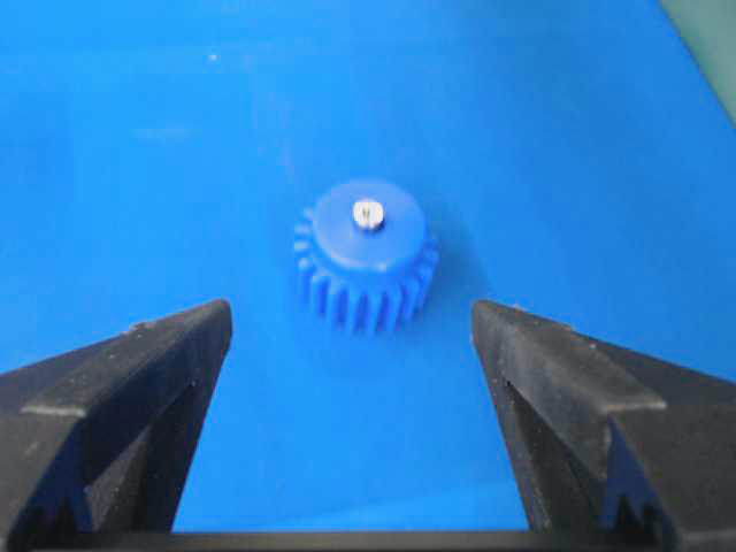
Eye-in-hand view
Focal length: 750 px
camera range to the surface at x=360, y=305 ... 12.6 in
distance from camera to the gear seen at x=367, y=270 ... 12.0 in
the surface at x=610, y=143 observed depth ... 16.5 in
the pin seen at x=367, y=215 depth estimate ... 12.3 in
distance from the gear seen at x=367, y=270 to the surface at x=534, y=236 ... 4.4 in
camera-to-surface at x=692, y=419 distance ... 3.5 in
